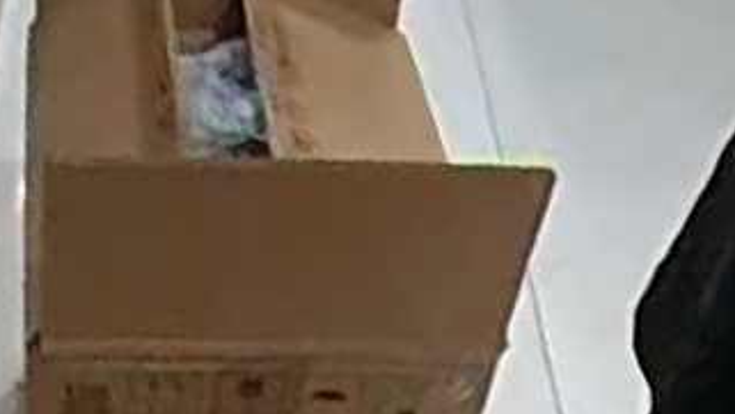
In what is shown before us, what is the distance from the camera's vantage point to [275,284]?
0.785 metres

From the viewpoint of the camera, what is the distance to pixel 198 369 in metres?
0.815

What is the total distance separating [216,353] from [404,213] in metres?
0.123

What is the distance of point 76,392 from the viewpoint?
815mm

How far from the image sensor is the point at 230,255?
2.498 ft

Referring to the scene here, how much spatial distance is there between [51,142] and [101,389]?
330mm

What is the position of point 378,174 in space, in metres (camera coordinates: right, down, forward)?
(0.005, -0.015, 0.758)

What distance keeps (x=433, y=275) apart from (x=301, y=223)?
0.297ft

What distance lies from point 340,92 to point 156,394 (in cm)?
28.8

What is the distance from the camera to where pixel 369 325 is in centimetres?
82.7

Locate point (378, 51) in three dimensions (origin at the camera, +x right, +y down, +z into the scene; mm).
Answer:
(7, -104, 1068)

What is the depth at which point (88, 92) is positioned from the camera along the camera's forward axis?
1.100 metres

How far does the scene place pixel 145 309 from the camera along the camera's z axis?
0.772 meters

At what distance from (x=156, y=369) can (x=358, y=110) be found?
29.3 cm

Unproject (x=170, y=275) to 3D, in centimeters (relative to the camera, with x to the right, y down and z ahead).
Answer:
(-9.5, 3.3, 75.8)

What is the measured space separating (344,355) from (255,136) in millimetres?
162

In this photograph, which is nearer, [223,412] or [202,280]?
[202,280]

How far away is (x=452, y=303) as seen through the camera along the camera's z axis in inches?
32.78

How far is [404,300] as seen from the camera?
822 millimetres
